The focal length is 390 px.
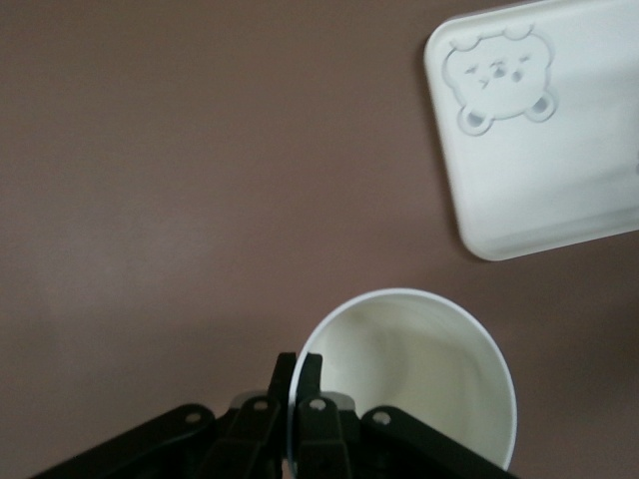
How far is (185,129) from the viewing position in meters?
0.354

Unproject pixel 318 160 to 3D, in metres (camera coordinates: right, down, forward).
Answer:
(-0.004, -0.077, 0.357)

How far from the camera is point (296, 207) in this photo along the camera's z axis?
358 mm

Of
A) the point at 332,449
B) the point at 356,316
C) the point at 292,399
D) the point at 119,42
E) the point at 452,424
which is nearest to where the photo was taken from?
the point at 332,449

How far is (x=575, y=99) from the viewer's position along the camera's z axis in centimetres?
35.7

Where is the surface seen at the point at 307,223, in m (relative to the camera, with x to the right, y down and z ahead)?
(-0.014, -0.019, 0.358)

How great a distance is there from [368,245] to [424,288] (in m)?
0.066

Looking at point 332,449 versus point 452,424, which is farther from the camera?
point 452,424

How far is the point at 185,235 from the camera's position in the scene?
35.7 centimetres

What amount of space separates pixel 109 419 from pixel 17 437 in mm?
86

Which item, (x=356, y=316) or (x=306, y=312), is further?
(x=306, y=312)

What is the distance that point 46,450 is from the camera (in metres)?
0.361

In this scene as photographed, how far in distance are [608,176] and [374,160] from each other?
8.66 inches

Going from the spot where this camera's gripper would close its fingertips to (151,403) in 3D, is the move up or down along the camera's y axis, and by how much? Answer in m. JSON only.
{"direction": "down", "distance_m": 0.088}

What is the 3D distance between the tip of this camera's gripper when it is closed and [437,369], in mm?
67

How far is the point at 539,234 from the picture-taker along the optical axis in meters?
0.358

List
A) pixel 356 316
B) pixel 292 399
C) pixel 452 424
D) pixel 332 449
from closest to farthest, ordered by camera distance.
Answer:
pixel 332 449 < pixel 292 399 < pixel 452 424 < pixel 356 316

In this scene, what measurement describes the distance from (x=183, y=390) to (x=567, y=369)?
364mm

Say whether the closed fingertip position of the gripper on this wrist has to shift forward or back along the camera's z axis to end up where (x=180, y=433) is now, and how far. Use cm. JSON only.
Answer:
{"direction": "back", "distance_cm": 6.1}

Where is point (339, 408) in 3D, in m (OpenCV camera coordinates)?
(0.006, 0.053, 0.124)

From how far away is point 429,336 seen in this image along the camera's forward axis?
18.3 cm

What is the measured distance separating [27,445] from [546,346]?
1.631 feet

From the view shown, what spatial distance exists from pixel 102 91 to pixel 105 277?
0.564 feet

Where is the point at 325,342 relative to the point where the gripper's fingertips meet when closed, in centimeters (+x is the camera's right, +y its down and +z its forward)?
(1.2, -1.0, 3.8)

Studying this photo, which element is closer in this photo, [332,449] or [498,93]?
[332,449]

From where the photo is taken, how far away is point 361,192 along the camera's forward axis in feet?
1.175

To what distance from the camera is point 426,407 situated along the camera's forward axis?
185mm
